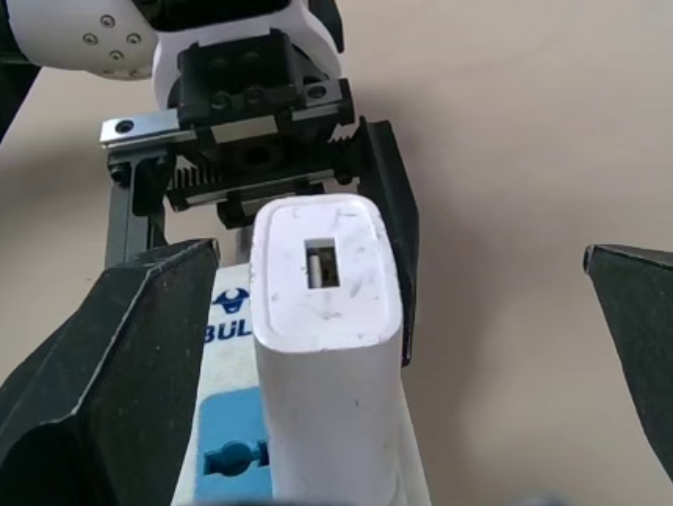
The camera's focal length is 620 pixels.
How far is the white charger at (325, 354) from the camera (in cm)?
10.5
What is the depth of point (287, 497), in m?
0.109
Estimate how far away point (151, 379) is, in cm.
7.3
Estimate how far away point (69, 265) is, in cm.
25.4
